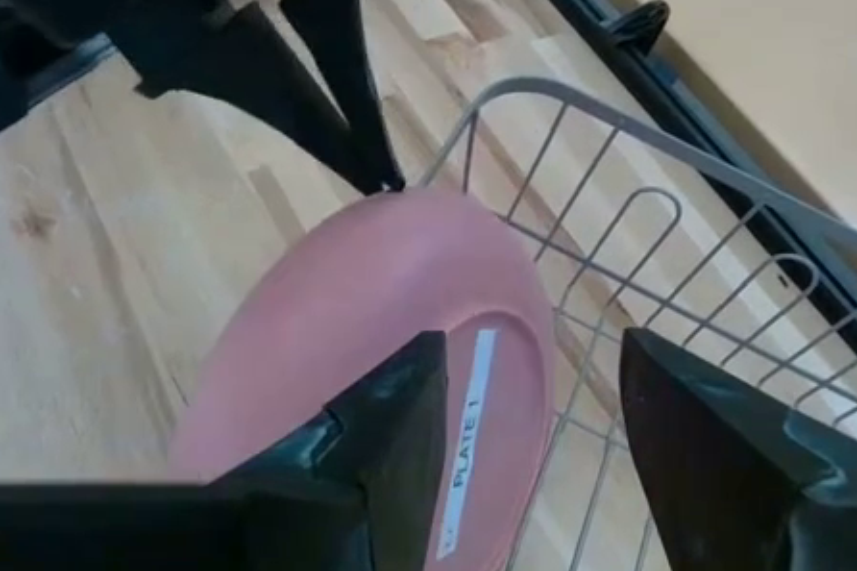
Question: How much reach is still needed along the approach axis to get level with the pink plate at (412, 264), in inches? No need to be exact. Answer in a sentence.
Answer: Projected onto the approach axis, the distance from the fingertips to the pink plate comes to 3 inches.

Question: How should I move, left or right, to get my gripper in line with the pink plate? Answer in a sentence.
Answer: To reach the pink plate, the hand has to go left.

